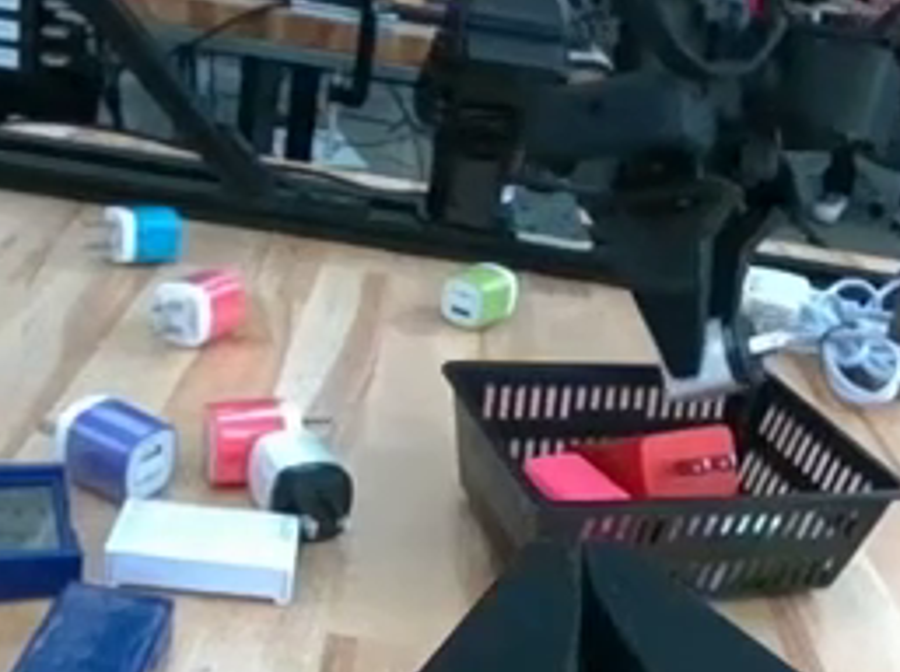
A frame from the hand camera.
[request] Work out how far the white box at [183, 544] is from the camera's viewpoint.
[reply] 38.2 cm.
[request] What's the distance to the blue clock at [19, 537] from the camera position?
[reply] 37.3 cm.
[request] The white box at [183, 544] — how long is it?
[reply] 6.0 cm.
